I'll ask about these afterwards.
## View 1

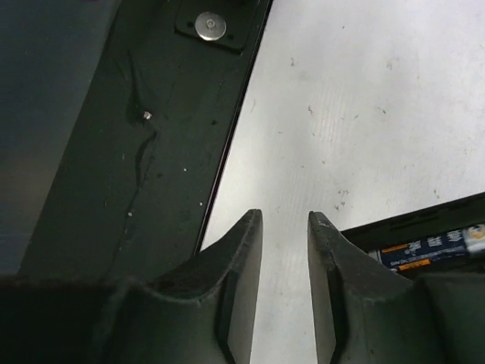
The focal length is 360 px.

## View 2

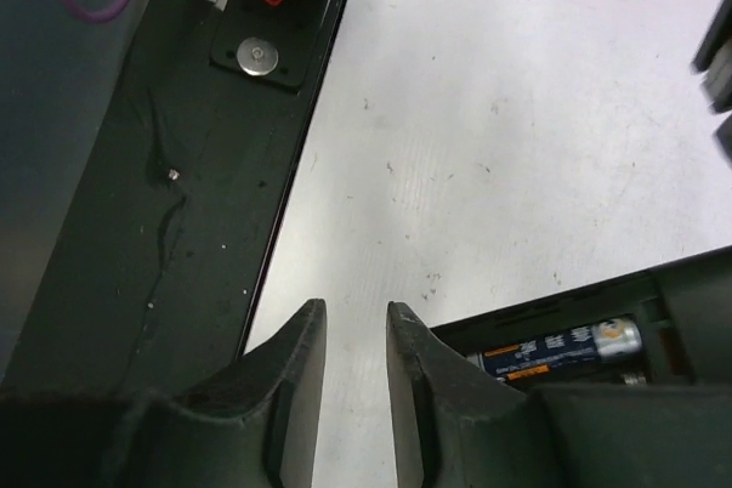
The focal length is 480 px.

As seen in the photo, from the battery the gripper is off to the left.
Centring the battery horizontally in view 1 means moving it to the left.
